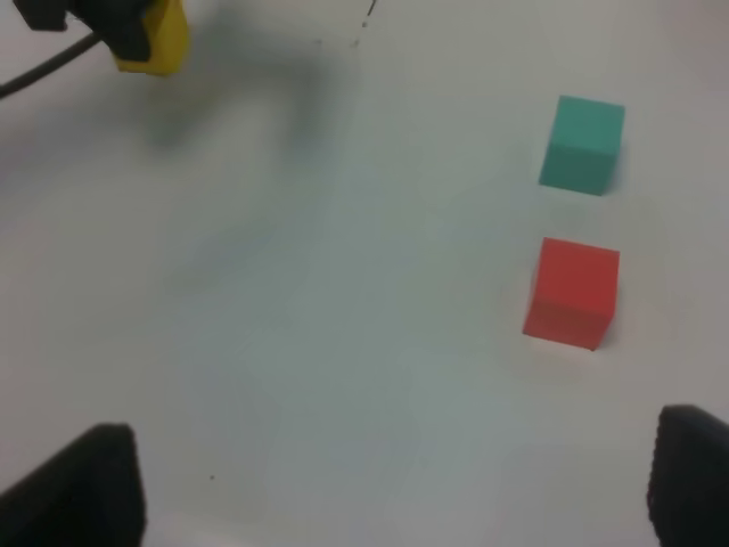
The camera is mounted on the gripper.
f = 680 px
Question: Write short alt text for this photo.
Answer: Coloured blocks on a pale surface

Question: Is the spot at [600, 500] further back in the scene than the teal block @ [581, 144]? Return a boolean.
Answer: false

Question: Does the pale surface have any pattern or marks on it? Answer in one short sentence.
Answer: It is mostly plain, with a few small dark specks.

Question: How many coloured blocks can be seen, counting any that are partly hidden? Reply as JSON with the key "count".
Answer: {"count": 3}

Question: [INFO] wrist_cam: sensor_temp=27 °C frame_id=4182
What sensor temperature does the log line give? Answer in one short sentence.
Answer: The sensor temperature is 27 °C.

